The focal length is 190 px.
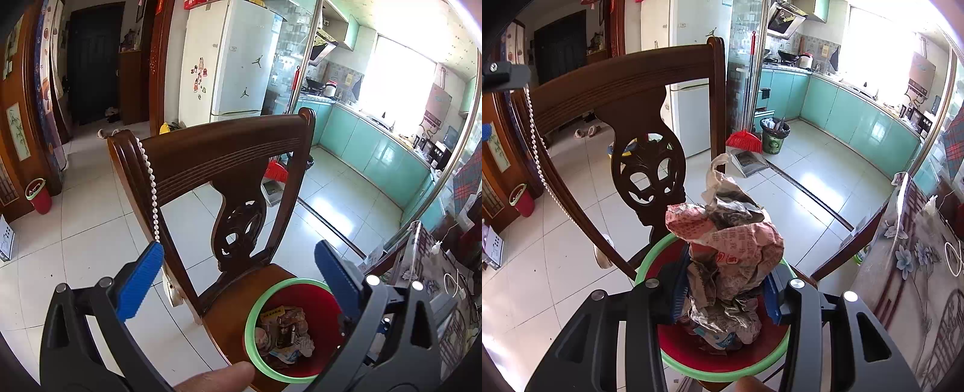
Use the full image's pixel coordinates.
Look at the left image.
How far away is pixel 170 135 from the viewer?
0.211m

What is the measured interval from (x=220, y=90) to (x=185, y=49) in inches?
22.11

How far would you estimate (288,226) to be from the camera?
1369 mm

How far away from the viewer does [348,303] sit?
6.3cm

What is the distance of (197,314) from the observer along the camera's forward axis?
1.469ft

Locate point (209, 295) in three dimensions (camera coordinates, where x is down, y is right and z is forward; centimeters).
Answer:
(30.4, -8.6, 46.6)

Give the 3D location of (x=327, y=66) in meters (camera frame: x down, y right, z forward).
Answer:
(-2.120, 1.508, 2.417)

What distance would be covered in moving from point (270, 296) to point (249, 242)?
0.569 ft

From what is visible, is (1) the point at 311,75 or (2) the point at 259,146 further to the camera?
(1) the point at 311,75

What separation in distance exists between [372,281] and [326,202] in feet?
5.860

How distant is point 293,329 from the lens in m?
0.376

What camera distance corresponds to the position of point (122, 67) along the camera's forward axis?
1646 millimetres

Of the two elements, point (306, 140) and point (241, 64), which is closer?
point (306, 140)

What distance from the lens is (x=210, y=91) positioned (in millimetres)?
1110

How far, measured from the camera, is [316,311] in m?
0.386

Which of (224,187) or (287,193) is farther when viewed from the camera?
(287,193)

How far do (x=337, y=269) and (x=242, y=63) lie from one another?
4.174ft
